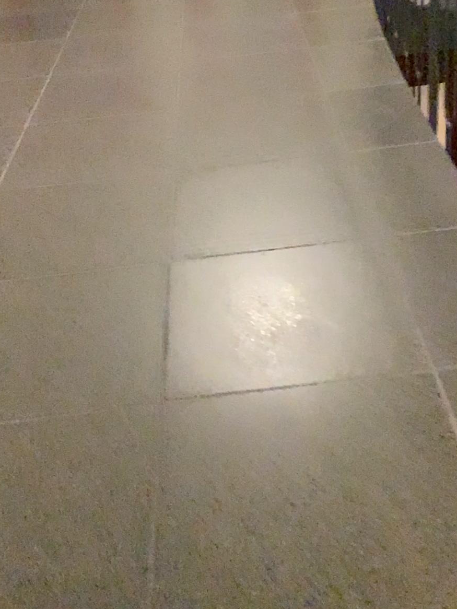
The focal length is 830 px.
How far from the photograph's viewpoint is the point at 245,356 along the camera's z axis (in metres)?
2.22

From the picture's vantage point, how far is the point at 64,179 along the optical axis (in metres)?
3.26

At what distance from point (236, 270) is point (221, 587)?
3.69 feet

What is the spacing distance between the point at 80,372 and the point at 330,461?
2.44 ft

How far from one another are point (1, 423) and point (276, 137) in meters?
1.77

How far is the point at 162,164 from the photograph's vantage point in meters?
3.28

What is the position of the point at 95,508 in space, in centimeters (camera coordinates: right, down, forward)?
(-28, 44, 185)

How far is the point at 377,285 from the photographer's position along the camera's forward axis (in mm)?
2411

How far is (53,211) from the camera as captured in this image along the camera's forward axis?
3.04 meters

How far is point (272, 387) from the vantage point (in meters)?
2.11

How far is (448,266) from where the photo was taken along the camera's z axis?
8.01 ft

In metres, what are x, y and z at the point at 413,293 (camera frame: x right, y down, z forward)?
(0.53, -0.03, 2.35)

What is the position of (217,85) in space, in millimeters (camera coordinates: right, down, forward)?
(-55, -1056, 3969)

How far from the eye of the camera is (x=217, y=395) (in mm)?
2104

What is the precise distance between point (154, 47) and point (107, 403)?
299 centimetres

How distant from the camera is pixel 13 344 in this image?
239 cm

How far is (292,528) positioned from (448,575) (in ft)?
1.06
